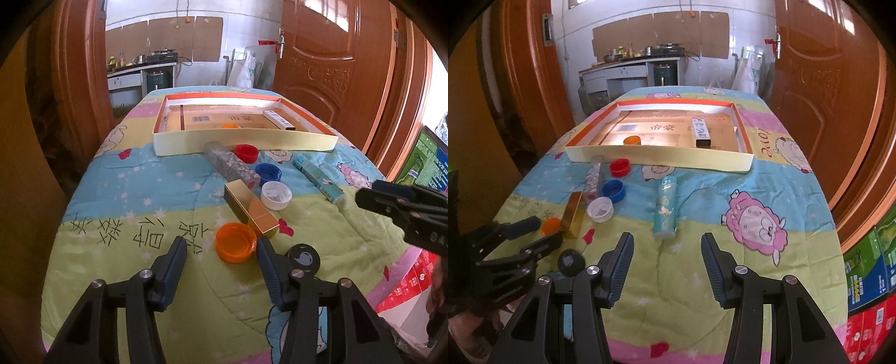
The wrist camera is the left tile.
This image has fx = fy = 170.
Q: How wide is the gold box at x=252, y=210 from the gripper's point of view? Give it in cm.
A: approx. 2.4 cm
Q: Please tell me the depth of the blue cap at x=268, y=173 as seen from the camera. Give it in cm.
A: approx. 19.2 cm
